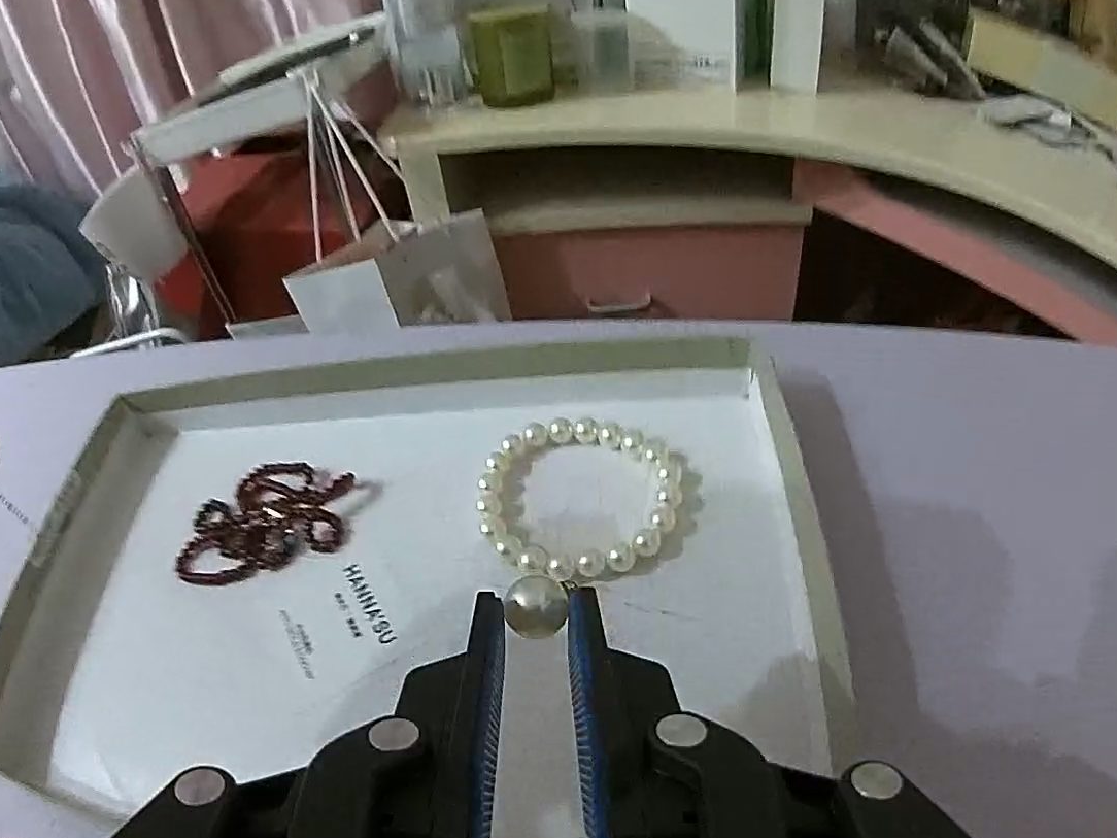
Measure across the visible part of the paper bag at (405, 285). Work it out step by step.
Physical size ≈ 19.8 cm
Opposite edges: (297, 313), (497, 263)
Apparent size = √((497 − 297)² + (313 − 263)²) = 206 px
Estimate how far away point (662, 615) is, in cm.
18.9
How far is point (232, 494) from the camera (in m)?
0.247
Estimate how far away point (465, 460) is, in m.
0.241
